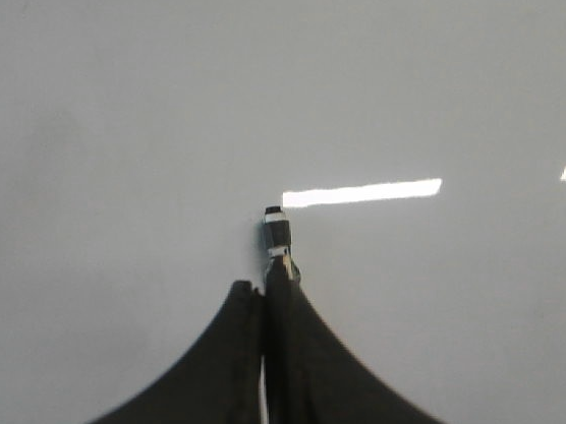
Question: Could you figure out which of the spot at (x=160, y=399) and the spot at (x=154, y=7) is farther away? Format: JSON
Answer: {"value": "spot at (x=154, y=7)"}

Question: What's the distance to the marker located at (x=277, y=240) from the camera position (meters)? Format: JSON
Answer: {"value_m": 0.405}

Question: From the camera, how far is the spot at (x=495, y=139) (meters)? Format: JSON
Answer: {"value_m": 0.439}

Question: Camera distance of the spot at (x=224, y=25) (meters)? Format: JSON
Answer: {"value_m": 0.433}

